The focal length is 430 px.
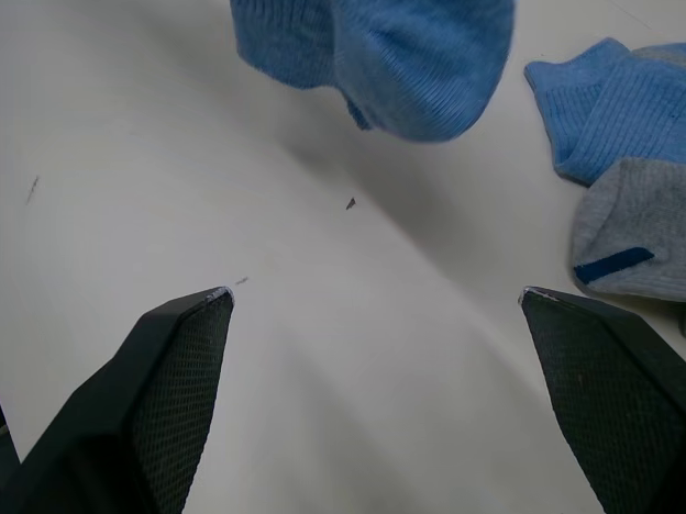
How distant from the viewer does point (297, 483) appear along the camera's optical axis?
0.498ft

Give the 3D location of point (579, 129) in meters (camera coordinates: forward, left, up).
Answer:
(0.218, -0.122, 0.066)

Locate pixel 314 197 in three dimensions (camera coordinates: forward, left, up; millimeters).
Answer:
(201, 13, 28)

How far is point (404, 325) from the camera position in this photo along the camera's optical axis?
0.583ft

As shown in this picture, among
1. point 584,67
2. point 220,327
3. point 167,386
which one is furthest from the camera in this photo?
point 584,67

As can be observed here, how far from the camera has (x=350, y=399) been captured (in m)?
0.165

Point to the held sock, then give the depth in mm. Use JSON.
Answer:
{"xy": [402, 52], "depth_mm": 109}

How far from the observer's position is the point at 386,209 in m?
0.200

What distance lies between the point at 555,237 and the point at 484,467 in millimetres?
107

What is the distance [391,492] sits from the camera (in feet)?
0.500

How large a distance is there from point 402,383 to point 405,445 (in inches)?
0.88

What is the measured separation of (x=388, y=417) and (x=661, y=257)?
0.129 meters

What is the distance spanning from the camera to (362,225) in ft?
0.644

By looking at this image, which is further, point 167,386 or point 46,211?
point 46,211

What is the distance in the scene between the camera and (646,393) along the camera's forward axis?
63 mm

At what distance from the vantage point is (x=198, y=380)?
81mm

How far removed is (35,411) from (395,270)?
5.97 inches

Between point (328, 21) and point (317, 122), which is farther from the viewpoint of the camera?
point (317, 122)
